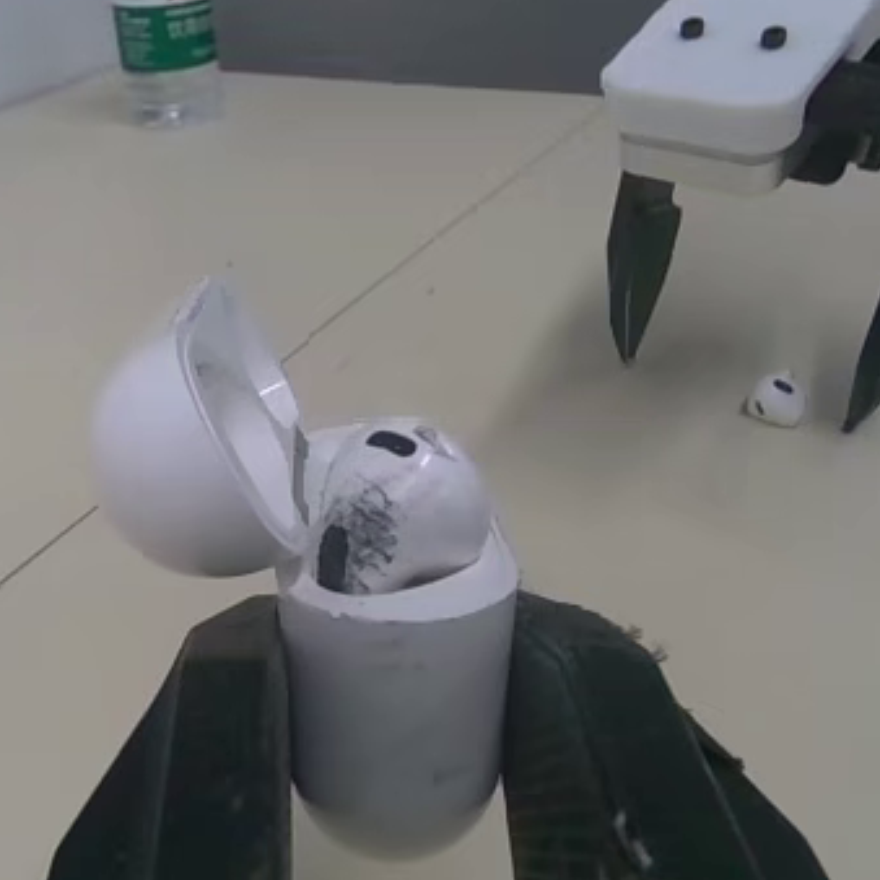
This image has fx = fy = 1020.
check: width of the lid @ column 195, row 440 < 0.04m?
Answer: Yep.
